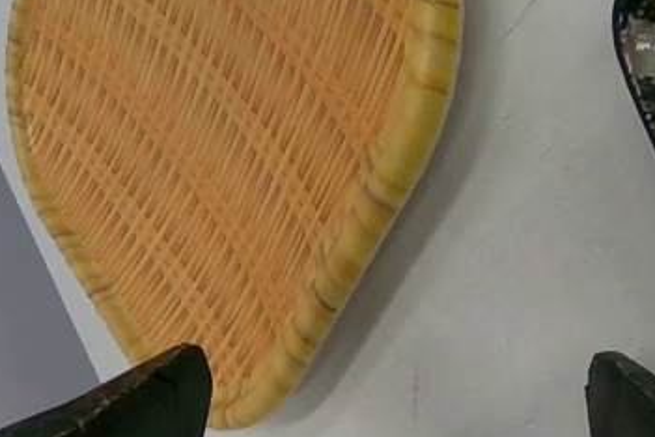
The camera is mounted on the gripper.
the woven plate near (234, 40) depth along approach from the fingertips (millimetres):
123
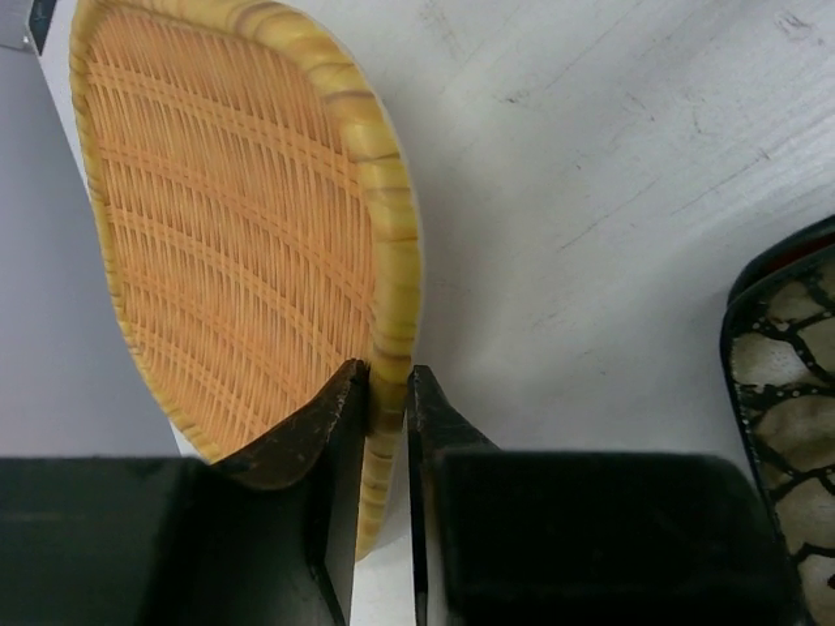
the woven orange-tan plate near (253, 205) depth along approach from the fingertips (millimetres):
67
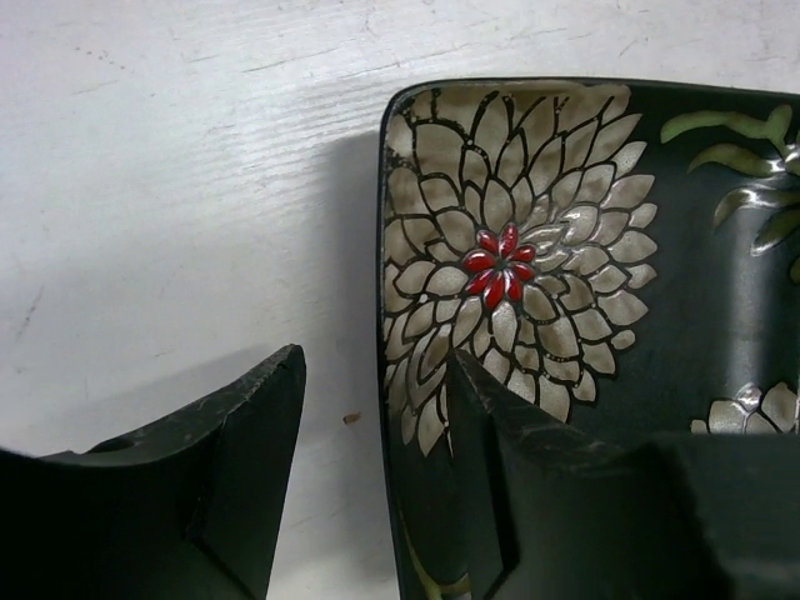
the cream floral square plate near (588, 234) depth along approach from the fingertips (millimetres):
60
